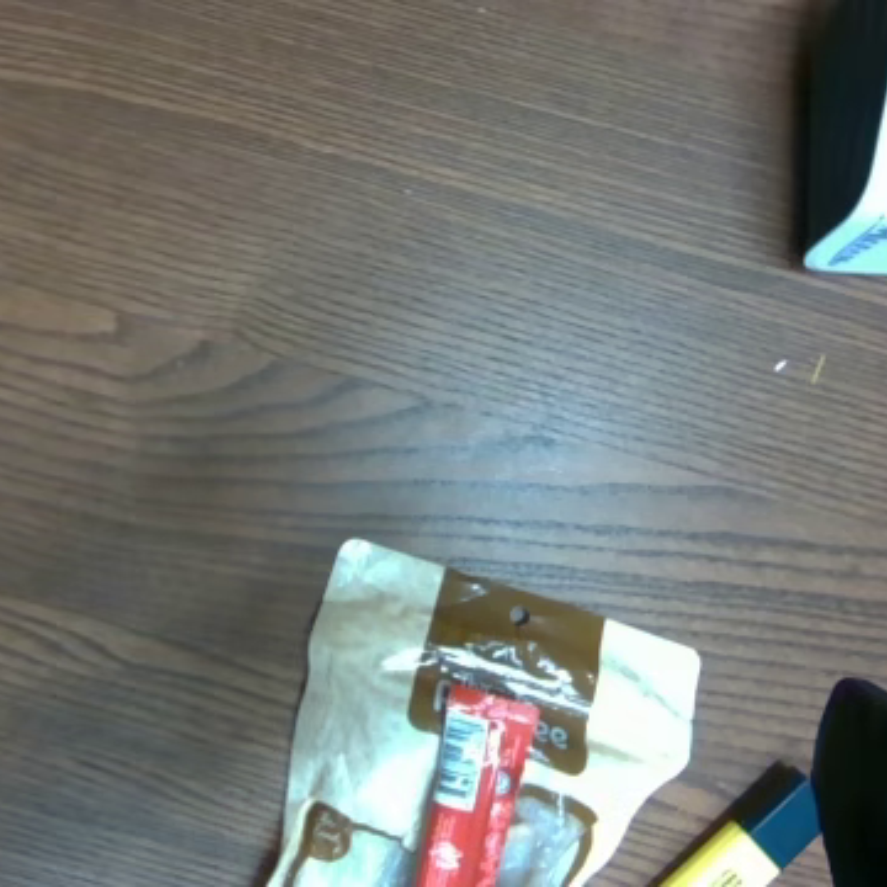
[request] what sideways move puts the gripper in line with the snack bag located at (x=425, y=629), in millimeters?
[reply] 19mm right.
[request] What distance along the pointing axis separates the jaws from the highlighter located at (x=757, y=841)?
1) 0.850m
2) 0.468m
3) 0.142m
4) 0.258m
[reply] 3)
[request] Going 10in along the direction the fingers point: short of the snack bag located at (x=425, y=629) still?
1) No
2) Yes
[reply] 1)
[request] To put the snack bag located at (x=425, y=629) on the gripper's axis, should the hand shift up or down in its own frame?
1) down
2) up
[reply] 1)
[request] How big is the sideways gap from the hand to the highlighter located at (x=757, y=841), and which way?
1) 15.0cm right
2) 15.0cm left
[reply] 1)
